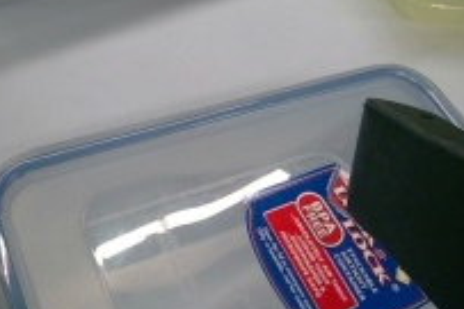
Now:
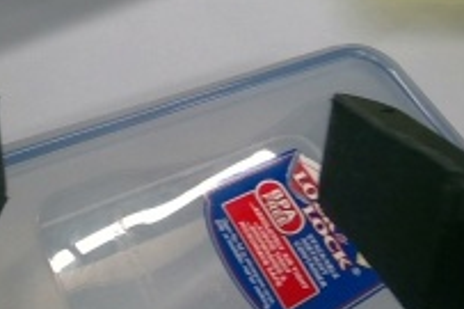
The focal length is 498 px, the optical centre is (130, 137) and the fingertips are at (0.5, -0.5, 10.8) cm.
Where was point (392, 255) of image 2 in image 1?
[437, 268]
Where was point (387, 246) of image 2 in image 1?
[431, 258]
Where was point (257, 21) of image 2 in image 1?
[292, 39]
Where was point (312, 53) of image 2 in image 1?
[349, 72]
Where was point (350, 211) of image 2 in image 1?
[387, 221]
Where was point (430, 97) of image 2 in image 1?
out of view
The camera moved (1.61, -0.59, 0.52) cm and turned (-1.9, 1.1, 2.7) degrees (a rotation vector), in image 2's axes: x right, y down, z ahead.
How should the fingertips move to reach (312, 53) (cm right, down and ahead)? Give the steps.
In image 1: (349, 72)
Lens distortion: small
Corrected for the turn = (349, 72) rotated by (1.9, -1.1, -2.7) degrees = (335, 46)
Parallax in x = 335 - 312 = 23 px
Pixels from centre = 335 - 130 = 205 px
Depth = (focal length * move right - pixels from centre * move ahead) / parallax = (498 * 1.61 - 205 * 0.52) / 23 = (801.78 - 106.6) / 23 = 695.18 / 23 = 30.2 cm
Right of the camera = (x - centre x) * depth / focal length = (312 - 130) * 30.2 / 498 = 11.0 cm
Down from the camera = (y - centre y) * depth / focal length = (53 - 137) * 30.2 / 498 = -5.1 cm
Offset = (right, down, depth) - fingertips = (11.0, -5.1, 30.2) - (0.5, -0.5, 10.8) = (10.5, -4.6, 19.4) cm
Between the fingers? no
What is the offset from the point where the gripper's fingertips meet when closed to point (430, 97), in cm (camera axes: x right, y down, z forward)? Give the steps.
In image 1: out of view, so can't triangulate
Depth ≈ 30.2 cm
Right of the camera ≈ 18.4 cm
Down from the camera ≈ -2.5 cm
Offset = (right, down, depth) - fingertips = (18.4, -2.5, 30.2) - (0.5, -0.5, 10.8) = (17.9, -2.0, 19.4) cm
Between the fingers? no
